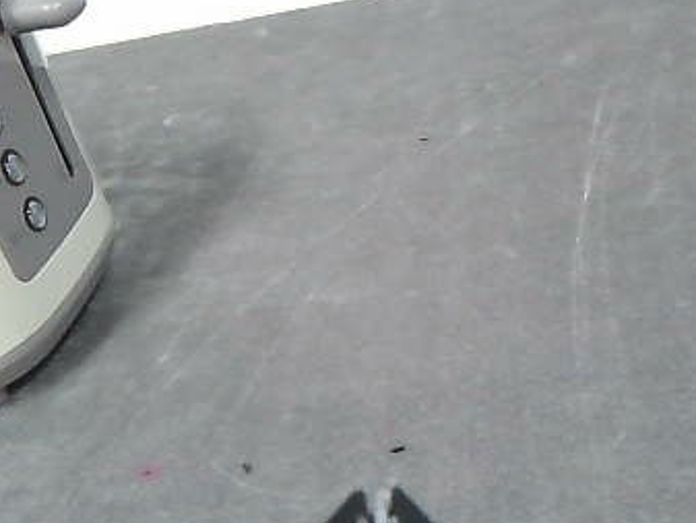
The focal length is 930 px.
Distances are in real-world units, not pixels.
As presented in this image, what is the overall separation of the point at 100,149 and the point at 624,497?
433 millimetres

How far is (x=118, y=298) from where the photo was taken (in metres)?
0.436

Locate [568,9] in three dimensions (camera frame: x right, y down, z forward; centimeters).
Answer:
(14.7, -16.7, 63.2)

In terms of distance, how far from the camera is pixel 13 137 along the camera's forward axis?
1.223 ft

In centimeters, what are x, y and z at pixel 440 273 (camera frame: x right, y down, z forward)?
(3.9, 0.5, 39.3)

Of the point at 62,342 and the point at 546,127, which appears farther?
the point at 546,127

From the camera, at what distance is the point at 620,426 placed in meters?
0.293

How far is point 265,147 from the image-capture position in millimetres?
549

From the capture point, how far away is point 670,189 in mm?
408

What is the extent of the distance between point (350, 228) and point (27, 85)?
152mm

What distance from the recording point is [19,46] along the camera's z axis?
381mm

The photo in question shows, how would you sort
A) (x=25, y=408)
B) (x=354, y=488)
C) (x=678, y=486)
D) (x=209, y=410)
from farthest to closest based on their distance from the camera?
(x=25, y=408) → (x=209, y=410) → (x=354, y=488) → (x=678, y=486)

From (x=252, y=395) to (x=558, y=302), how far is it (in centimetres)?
12.3

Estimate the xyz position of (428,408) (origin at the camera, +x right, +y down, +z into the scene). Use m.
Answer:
(0.028, 0.051, 0.321)

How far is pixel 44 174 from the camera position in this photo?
38.9 cm

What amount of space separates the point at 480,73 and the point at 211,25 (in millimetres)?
293

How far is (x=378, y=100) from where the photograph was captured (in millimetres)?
570

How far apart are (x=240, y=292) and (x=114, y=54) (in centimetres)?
41.8

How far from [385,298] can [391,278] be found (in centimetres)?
1.6

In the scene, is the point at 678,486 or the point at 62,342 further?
the point at 62,342

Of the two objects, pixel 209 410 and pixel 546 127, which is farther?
pixel 546 127

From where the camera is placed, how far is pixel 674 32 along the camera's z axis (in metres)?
0.556

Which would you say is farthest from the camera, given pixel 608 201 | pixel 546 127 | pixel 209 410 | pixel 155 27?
pixel 155 27
